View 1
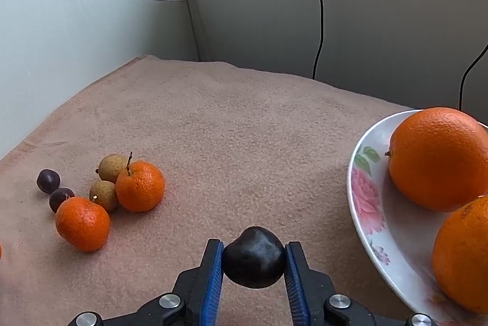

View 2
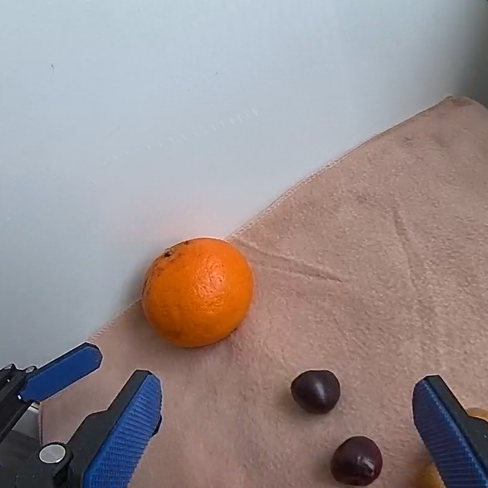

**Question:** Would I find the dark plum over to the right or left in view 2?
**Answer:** right

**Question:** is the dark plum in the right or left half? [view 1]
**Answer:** left

